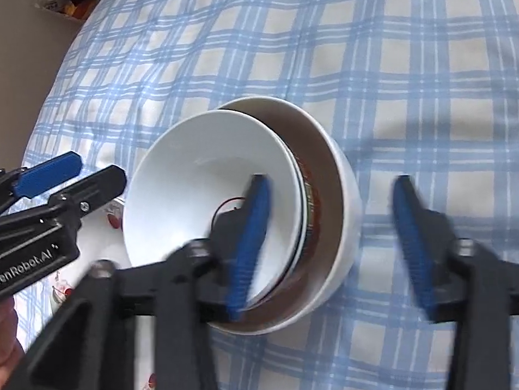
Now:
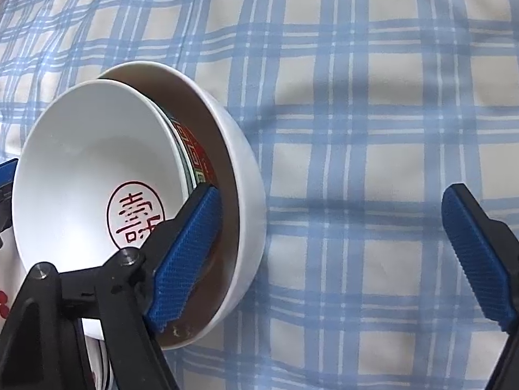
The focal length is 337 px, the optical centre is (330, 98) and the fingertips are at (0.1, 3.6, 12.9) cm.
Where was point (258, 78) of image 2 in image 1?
[358, 116]
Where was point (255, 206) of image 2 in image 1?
[354, 222]
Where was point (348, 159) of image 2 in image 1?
[433, 183]
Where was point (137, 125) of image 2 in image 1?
[255, 150]
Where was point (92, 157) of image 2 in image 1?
[206, 174]
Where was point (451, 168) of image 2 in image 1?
[515, 191]
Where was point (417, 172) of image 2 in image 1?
[488, 194]
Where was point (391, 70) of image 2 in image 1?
[468, 112]
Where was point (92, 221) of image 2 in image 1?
[204, 227]
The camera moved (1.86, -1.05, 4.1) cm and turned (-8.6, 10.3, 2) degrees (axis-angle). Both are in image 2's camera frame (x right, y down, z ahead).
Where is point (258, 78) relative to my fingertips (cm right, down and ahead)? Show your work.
Match in image 1: (358, 116)
Lens distortion: small
With the camera's turn undone = (358, 116) rotated by (8.6, -10.3, -2) degrees = (297, 65)
Parallax in x = 297 - 258 = 39 px
Pixels from centre = 297 - 330 = -33 px
Depth = (focal length * move right - pixels from centre * move ahead) / parallax = (337 * 1.86 - (-33) * 4.1) / 39 = (626.82 - (-135.3)) / 39 = 762.12 / 39 = 19.5 cm
Right of the camera = (x - centre x) * depth / focal length = (258 - 330) * 19.5 / 337 = -4.2 cm
Down from the camera = (y - centre y) * depth / focal length = (78 - 98) * 19.5 / 337 = -1.2 cm
Offset = (right, down, depth) - fingertips = (-4.2, -1.2, 19.5) - (0.1, 3.6, 12.9) = (-4.3, -4.8, 6.6) cm
Between the fingers? no
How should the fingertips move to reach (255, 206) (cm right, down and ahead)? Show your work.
Match in image 1: (354, 222)
Lens distortion: too large to triangulate
Depth by eye ~ 12.2 cm
Right of the camera ~ -2.9 cm
Down from the camera ~ 4.1 cm
Offset = (right, down, depth) - fingertips = (-2.9, 4.1, 12.2) - (0.1, 3.6, 12.9) = (-3.0, 0.5, -0.7) cm
Between the fingers? maybe
